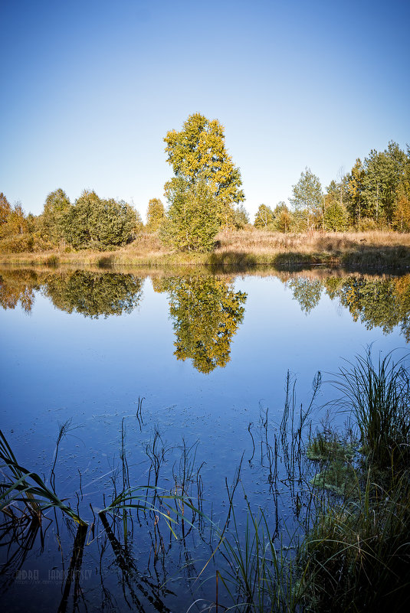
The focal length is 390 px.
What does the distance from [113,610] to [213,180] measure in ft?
127

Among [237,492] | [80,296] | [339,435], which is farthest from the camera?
[80,296]

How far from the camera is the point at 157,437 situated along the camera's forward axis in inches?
146

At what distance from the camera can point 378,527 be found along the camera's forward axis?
2.01 metres

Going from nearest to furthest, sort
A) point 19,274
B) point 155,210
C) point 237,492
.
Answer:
point 237,492 → point 19,274 → point 155,210

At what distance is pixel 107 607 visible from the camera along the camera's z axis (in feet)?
6.42

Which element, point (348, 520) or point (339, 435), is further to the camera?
point (339, 435)

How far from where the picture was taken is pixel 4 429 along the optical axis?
3996 millimetres

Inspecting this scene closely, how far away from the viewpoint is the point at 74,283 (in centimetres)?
1850

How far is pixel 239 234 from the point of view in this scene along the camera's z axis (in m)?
34.3

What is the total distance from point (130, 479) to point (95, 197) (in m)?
45.7

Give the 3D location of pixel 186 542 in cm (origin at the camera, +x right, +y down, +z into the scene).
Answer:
(-11, 146, 240)

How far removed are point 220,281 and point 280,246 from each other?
12127 mm

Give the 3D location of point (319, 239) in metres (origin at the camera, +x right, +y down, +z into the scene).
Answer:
(7.98, -4.66, 27.31)

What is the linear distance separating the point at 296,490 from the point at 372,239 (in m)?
25.5

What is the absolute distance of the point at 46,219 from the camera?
1928 inches

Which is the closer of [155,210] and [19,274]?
[19,274]

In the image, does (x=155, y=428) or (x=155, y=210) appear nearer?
(x=155, y=428)

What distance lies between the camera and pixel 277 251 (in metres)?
27.0

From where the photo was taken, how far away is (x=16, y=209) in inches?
2084

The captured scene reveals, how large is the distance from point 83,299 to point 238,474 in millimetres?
11535

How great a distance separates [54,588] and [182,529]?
0.80m

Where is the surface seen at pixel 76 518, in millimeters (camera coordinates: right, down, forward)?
(-809, 1334, 2457)
